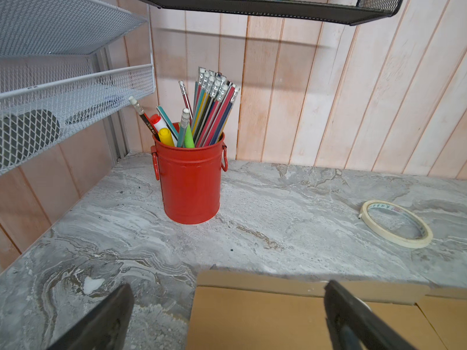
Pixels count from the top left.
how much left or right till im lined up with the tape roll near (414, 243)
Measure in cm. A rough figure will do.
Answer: I'd say 26 centimeters to the right.
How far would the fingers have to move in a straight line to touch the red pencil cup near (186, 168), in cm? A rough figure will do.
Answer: 17 centimeters from the fingertips.
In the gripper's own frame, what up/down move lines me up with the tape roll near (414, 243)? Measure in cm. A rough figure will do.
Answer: It's 11 centimeters down.
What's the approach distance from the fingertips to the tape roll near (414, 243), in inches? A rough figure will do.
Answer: Around 6 inches forward.
